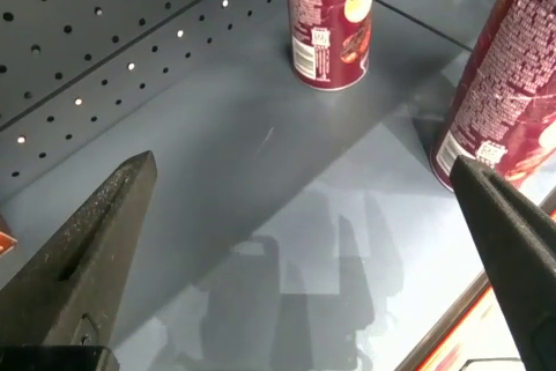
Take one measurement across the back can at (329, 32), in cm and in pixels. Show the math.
True span ≈ 6.1 cm
Edges: (290, 32), (371, 32)
Span in the image = 371 − 290 = 81 px
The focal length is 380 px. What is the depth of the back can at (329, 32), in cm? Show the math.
Distance from the camera = focal length × true span / span in the image = 380 × 6.1 / 81 = 28.6 cm
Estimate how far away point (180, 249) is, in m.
0.27
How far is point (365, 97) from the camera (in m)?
0.32
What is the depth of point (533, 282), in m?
0.09
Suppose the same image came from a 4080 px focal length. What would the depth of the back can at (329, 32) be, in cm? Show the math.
Distance from the camera = focal length × true span / span in the image = 4080 × 6.1 / 81 = 307.3 cm
